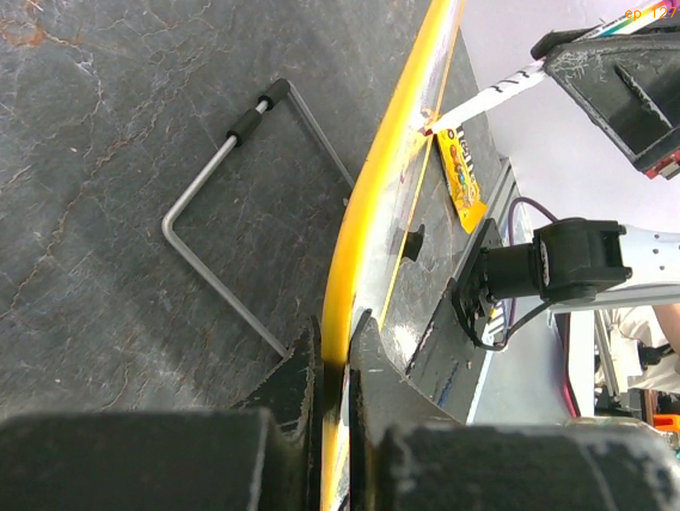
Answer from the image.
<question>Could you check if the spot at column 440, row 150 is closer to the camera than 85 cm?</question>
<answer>yes</answer>
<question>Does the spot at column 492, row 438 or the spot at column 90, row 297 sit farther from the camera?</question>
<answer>the spot at column 90, row 297</answer>
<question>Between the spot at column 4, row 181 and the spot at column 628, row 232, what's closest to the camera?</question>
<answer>the spot at column 4, row 181</answer>
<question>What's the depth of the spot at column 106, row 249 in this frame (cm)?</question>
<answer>19.7 cm</answer>
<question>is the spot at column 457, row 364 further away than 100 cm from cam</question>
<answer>no</answer>
